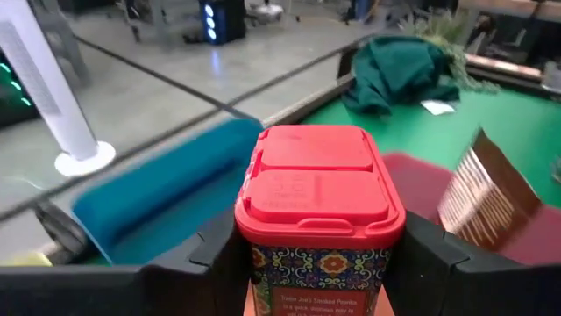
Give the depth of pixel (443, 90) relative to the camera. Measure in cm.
about 53.0 cm
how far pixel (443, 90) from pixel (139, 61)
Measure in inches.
about 124.7 in
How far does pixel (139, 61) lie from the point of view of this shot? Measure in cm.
about 296.7 cm
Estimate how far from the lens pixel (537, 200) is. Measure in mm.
about 163 mm
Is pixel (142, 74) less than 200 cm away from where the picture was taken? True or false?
false
